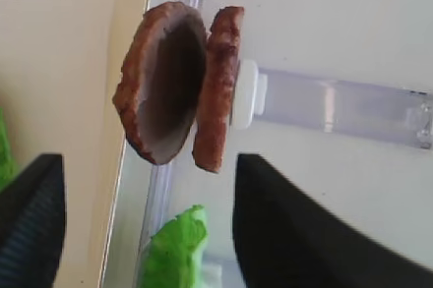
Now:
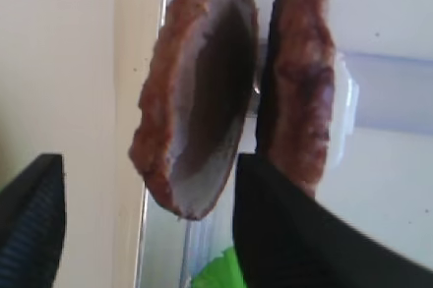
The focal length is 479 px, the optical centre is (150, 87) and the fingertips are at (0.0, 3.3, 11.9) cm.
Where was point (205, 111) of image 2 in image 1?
[163, 82]
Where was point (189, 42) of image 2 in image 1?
[155, 31]
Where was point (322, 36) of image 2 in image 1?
[233, 31]
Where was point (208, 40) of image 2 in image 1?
[167, 35]
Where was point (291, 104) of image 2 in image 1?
[211, 66]
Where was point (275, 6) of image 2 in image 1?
[213, 24]
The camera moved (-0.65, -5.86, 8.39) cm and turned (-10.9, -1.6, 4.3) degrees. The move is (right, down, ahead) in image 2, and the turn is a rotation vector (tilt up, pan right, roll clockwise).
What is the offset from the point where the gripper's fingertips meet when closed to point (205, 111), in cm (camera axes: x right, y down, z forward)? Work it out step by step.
Match in image 1: (163, 82)
Lens distortion: small
With the camera's turn undone = (163, 82) rotated by (10.9, 1.6, -4.3) degrees = (173, -12)
Disparity in y = -12 − 111 = -123 px
Pixels from centre = -12 − 87 = -99 px
Depth = (focal length × move down − pixels from centre × move ahead) / disparity = (479 × (-5.86) − (-99) × 8.39) / (-123) = (-2806.94 − (-830.61)) / (-123) = -1976.33 / (-123) = 16.1 cm
Right of the camera = (x − centre x) × depth / focal length = (205 − 150) × 16.1 / 479 = 1.8 cm
Down from the camera = (y − centre y) × depth / focal length = (111 − 87) × 16.1 / 479 = 0.8 cm
From the fingertips = (right, down, depth) − fingertips = (1.8, 0.8, 16.1) − (0.0, 3.3, 11.9) = (1.8, -2.5, 4.2) cm
Between the fingers? no
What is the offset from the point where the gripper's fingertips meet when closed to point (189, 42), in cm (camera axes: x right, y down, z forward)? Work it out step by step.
Match in image 1: (155, 31)
Lens distortion: small
With the camera's turn undone = (155, 31) rotated by (10.9, 1.6, -4.3) degrees = (161, -65)
Disparity in y = -65 − 42 = -107 px
Pixels from centre = -65 − 87 = -152 px
Depth = (focal length × move down − pixels from centre × move ahead) / disparity = (479 × (-5.86) − (-152) × 8.39) / (-107) = (-2806.94 − (-1275.28)) / (-107) = -1531.66 / (-107) = 14.3 cm
Right of the camera = (x − centre x) × depth / focal length = (189 − 150) × 14.3 / 479 = 1.2 cm
Down from the camera = (y − centre y) × depth / focal length = (42 − 87) × 14.3 / 479 = -1.3 cm
From the fingertips = (right, down, depth) − fingertips = (1.2, -1.3, 14.3) − (0.0, 3.3, 11.9) = (1.2, -4.6, 2.4) cm
Between the fingers? no
